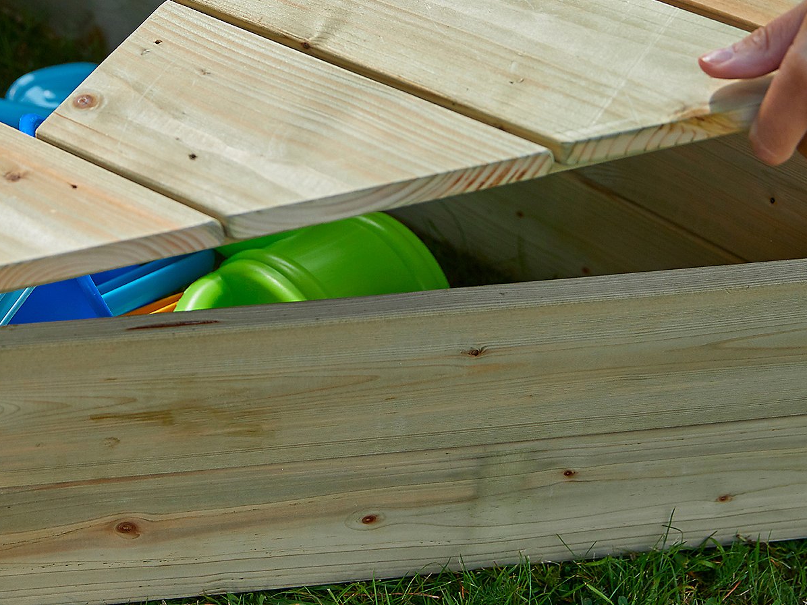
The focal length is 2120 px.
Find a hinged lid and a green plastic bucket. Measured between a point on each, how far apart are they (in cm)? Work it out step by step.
Hinged lid: at (384, 71), depth ≈ 87.8 cm
Green plastic bucket: at (320, 265), depth ≈ 103.9 cm
Difference across the image ≈ 10.6 cm
Depth difference = 103.9 − 87.8 = 16.1 cm
Straight-line distance = √(difference across the image² + depth difference²) = √(10.6² + 16.1²) = 19.3 cm
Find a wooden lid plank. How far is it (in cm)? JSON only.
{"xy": [473, 26], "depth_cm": 89.6}
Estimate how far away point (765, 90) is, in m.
0.86
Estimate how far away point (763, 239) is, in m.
1.00
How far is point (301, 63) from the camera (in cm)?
88.4
